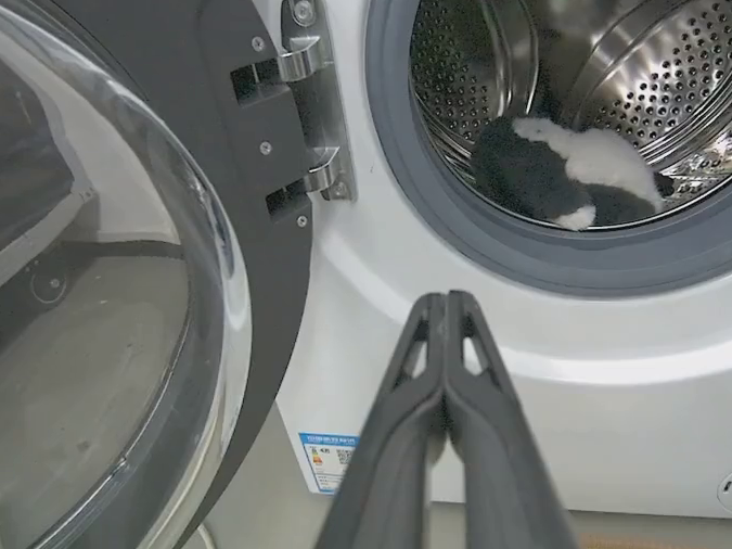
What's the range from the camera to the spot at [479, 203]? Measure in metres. 0.466
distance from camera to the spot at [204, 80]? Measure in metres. 0.281
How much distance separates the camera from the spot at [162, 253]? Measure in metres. 0.255
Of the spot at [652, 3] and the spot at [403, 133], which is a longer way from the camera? spot at [652, 3]
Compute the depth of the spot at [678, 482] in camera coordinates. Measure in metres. 0.489
